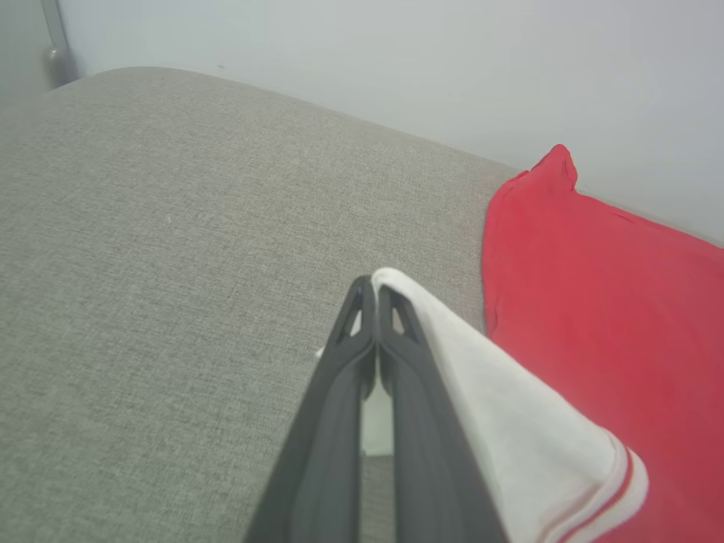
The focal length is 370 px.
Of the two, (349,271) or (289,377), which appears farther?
(349,271)

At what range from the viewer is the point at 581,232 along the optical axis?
0.325m

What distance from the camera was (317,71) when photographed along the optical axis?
579 mm

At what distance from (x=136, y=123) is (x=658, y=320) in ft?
1.455

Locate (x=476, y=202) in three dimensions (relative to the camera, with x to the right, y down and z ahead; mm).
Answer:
(106, -64, 333)

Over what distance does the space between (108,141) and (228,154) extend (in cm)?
8.7

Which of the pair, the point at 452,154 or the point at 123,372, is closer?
the point at 123,372

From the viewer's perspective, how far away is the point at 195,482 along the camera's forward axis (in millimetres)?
152

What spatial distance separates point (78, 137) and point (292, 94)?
0.390 m

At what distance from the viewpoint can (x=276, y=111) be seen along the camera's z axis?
1.285 feet

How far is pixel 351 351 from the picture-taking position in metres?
0.077

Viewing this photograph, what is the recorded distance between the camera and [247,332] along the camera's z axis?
7.72 inches

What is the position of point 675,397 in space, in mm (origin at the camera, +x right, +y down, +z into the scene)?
(196, 80, 213)

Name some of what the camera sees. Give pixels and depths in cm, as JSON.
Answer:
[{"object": "plain pale wall", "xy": [441, 69], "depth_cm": 53.4}]

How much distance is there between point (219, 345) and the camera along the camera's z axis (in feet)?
0.619

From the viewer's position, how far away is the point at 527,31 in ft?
1.564

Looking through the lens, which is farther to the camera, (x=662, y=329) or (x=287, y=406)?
(x=662, y=329)

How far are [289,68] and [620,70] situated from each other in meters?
0.496
